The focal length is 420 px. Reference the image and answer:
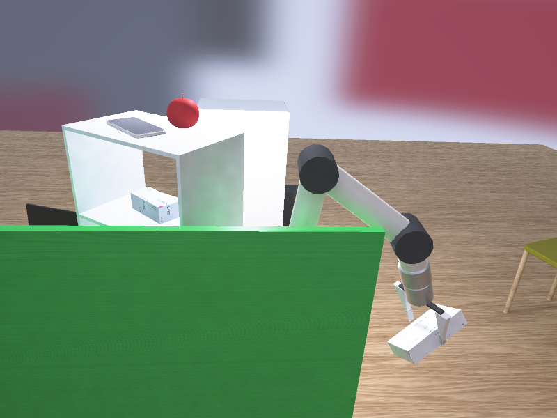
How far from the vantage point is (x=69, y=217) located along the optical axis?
143.1 cm

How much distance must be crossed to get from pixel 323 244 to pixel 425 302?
310mm

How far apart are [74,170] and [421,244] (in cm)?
76.2

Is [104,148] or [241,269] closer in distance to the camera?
[241,269]

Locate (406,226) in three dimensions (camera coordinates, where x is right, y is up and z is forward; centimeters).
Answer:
(25.8, -3.6, 84.4)

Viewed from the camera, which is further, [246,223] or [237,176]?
[246,223]

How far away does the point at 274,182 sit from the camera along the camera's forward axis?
2.753m

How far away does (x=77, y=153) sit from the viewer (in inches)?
36.74

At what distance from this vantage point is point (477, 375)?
206.9 centimetres

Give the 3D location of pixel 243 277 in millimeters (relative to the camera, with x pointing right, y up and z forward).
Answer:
(-68, -132, 808)

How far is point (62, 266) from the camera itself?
0.764 meters

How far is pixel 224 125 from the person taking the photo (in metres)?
2.565

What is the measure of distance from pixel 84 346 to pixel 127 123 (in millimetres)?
467

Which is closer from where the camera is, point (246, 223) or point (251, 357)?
point (251, 357)

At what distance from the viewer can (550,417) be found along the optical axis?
6.128 feet

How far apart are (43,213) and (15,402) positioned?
0.732 meters

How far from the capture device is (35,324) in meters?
0.812

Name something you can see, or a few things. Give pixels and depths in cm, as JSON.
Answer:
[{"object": "phone", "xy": [136, 127], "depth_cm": 87.5}, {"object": "box", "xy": [425, 335], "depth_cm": 97.5}]
